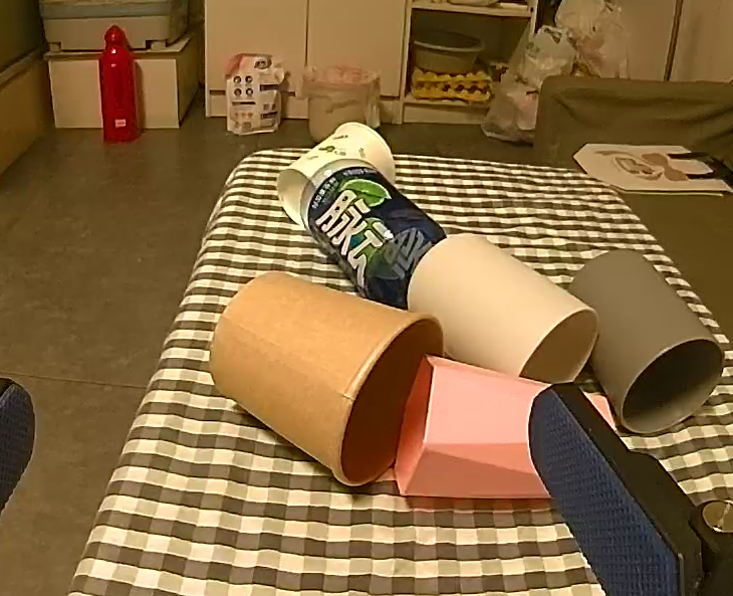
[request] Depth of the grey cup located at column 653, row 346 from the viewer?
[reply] The camera is 12.2 inches from the grey cup located at column 653, row 346.
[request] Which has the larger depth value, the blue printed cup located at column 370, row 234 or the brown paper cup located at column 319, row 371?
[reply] The blue printed cup is further away.
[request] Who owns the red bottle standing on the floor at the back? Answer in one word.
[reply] Unknown
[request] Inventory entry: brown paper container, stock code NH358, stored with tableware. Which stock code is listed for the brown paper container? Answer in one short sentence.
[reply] The stock code listed is NH358.
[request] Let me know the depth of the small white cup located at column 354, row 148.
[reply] It's roughly 19.5 inches from the lens.
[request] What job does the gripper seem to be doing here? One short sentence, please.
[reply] It seems to be handling or sorting the containers lying on the table.
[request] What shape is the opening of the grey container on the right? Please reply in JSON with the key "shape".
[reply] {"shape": "round"}
